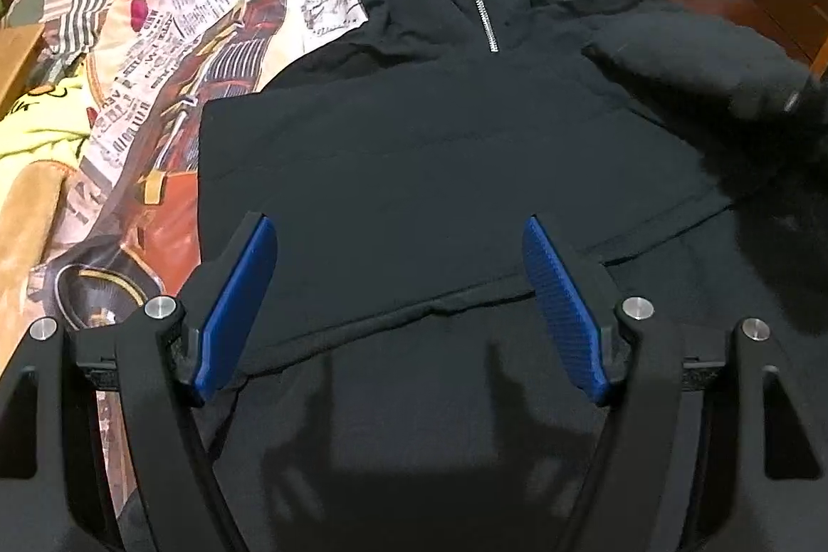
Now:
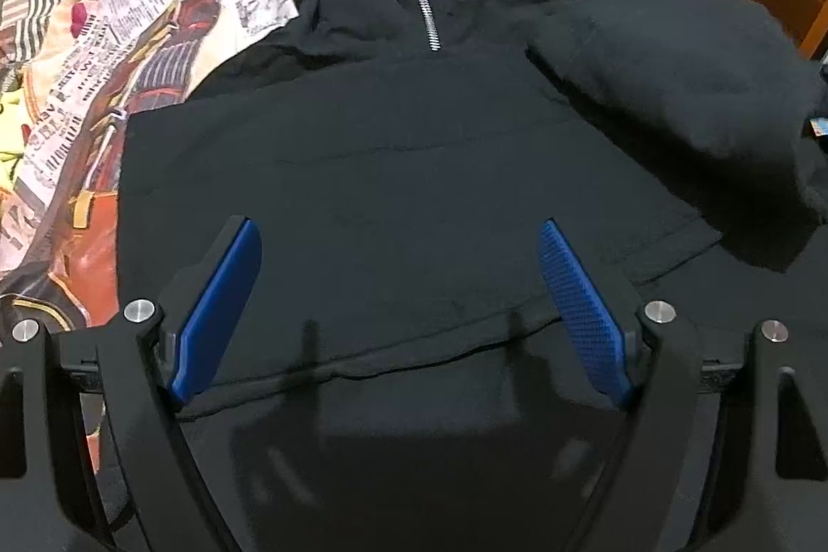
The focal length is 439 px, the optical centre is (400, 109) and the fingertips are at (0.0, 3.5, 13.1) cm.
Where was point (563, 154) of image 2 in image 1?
[604, 141]
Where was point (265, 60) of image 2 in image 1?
[343, 56]
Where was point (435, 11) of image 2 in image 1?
[493, 21]
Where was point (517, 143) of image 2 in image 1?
[566, 131]
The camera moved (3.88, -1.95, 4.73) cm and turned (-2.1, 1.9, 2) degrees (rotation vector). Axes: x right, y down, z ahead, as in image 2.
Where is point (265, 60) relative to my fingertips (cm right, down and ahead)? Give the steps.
Same point in image 1: (343, 56)
Lens distortion: too large to triangulate
Estimated depth ≈ 31.6 cm
Right of the camera ≈ -10.1 cm
Down from the camera ≈ -3.7 cm
Offset = (right, down, depth) − fingertips = (-10.1, -3.7, 31.6) − (0.0, 3.5, 13.1) = (-10.1, -7.2, 18.5) cm
Between the fingers? no
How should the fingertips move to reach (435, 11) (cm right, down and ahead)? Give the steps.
Same point in image 1: (493, 21)
Lens distortion: too large to triangulate
Estimated depth ≈ 31.0 cm
Right of the camera ≈ 2.5 cm
Down from the camera ≈ -7.1 cm
Offset = (right, down, depth) − fingertips = (2.5, -7.1, 31.0) − (0.0, 3.5, 13.1) = (2.5, -10.6, 17.9) cm
Between the fingers? no
